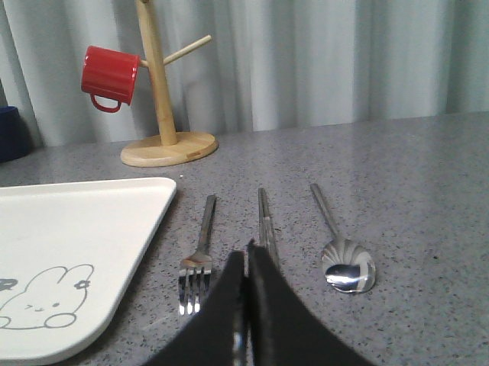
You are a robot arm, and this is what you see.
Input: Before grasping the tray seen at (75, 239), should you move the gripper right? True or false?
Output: False
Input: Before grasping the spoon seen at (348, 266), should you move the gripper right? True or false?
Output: True
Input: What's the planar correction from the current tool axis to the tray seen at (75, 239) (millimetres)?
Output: Left: 160 millimetres, then down: 110 millimetres.
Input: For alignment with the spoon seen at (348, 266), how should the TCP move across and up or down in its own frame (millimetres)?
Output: Right: 72 millimetres, then down: 85 millimetres.
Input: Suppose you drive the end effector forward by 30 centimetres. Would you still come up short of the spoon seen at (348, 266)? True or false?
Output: False
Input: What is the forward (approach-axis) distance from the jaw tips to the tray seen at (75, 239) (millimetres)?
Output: Roughly 210 millimetres.
